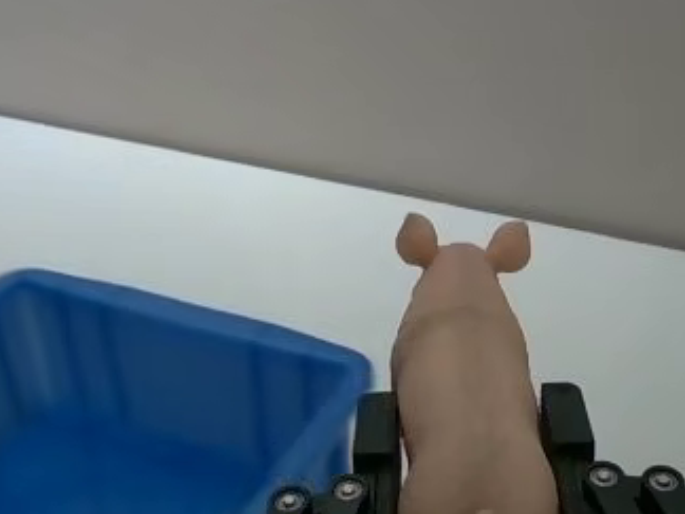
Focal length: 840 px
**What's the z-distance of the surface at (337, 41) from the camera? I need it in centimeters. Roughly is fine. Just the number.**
57

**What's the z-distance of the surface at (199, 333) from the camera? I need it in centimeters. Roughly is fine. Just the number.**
36

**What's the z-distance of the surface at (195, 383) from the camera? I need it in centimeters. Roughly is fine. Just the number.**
37

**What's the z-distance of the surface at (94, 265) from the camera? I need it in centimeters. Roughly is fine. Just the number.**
53

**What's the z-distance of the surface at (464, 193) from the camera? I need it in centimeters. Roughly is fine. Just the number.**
59

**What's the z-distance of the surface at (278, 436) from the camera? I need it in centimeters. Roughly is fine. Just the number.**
37

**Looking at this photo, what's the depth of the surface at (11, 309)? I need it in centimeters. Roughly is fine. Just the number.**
39

